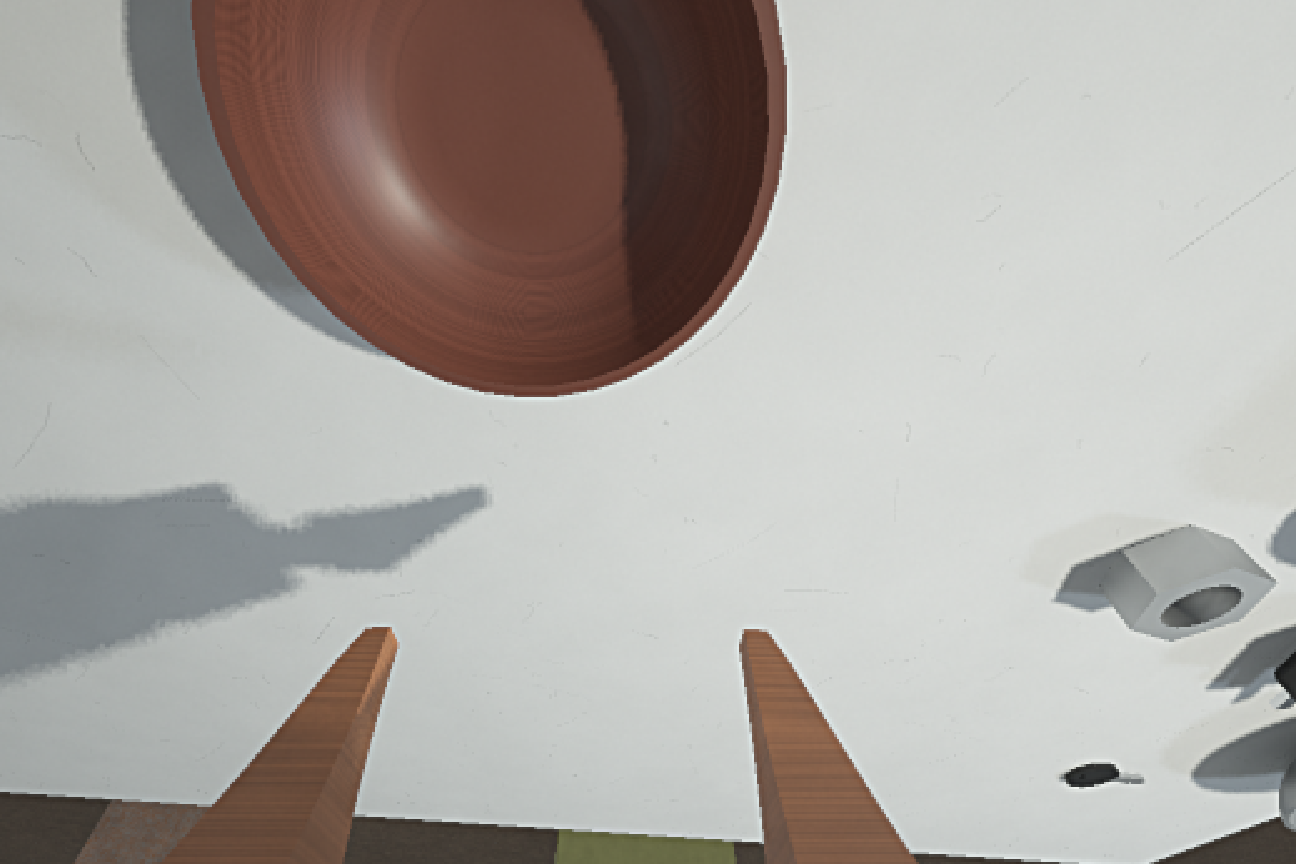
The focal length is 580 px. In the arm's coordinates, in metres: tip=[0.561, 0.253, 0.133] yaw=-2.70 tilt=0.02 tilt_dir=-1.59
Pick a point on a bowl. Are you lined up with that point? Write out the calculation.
Bowl: pixel (493, 76)
Going straight down, the gripper lands at: (584, 423)
Offset right in the picture ~ -0.015 m
Offset up in the picture ~ 0.086 m
Picture right, in the arm's axes = (cos(yaw), sin(yaw)) = (cos(-2.70), sin(-2.70)) = (-0.904, -0.427)
Picture up, in the arm's axes = (-sin(yaw), cos(yaw)) = (0.427, -0.904)
Move = offset right * picture right + offset up * picture up = -0.015 * (-0.904, -0.427) + 0.086 * (0.427, -0.904) = (0.050, -0.071) m
Target = tip + move = (0.561, 0.253) + (0.050, -0.071) = (0.611, 0.182) m
Distance to move = sqrt(0.050**2 + (-0.071)**2) = 0.087 m
Lined up (within 0.02 m)? 0.087 >= 0.02, so no
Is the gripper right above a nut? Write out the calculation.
Nut: pixel (1179, 573)
Going straight down, the gripper lands at: (584, 423)
Offset right in the picture ~ 0.206 m
Offset up in the picture ~ -0.049 m
Picture right, in the arm's axes = (cos(yaw), sin(yaw)) = (cos(-2.70), sin(-2.70)) = (-0.904, -0.427)
Picture up, in the arm's axes = (-sin(yaw), cos(yaw)) = (0.427, -0.904)
Move = offset right * picture right + offset up * picture up = 0.206 * (-0.904, -0.427) + (-0.049) * (0.427, -0.904) = (-0.207, -0.044) m
Target = tip + move = (0.561, 0.253) + (-0.207, -0.044) = (0.354, 0.209) m
Distance to move = sqrt((-0.207)**2 + (-0.044)**2) = 0.212 m
Lined up (within 0.02 m)? 0.212 >= 0.02, so no
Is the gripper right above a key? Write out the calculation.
Key: pixel (1099, 775)
Going straight down, the gripper lands at: (584, 423)
Offset right in the picture ~ 0.305 m
Offset up in the picture ~ -0.254 m
Picture right, in the arm's axes = (cos(yaw), sin(yaw)) = (cos(-2.70), sin(-2.70)) = (-0.904, -0.427)
Picture up, in the arm's axes = (-sin(yaw), cos(yaw)) = (0.427, -0.904)
Move = offset right * picture right + offset up * picture up = 0.305 * (-0.904, -0.427) + (-0.254) * (0.427, -0.904) = (-0.384, 0.099) m
Target = tip + move = (0.561, 0.253) + (-0.384, 0.099) = (0.177, 0.352) m
Distance to move = sqrt((-0.384)**2 + 0.099**2) = 0.397 m
Lined up (within 0.02 m)? 0.397 >= 0.02, so no
